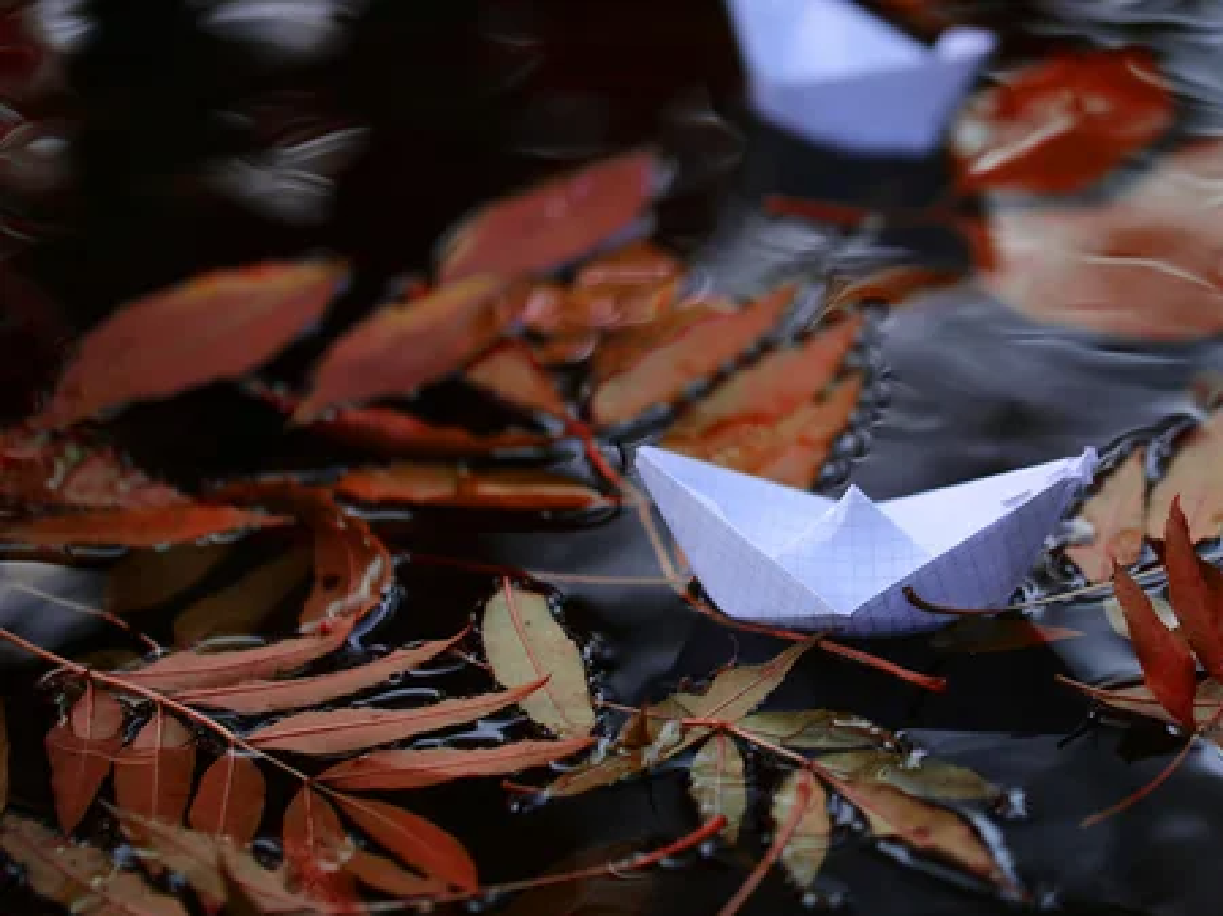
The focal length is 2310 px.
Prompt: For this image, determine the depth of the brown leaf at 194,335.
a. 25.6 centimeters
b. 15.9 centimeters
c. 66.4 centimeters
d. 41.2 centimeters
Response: c

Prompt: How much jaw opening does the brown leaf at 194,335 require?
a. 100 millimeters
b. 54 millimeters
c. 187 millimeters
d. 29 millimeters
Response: d

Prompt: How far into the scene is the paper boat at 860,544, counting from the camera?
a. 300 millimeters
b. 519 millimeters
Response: b

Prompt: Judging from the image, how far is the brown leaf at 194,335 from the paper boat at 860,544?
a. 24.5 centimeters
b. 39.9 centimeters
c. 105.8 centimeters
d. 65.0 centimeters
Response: a

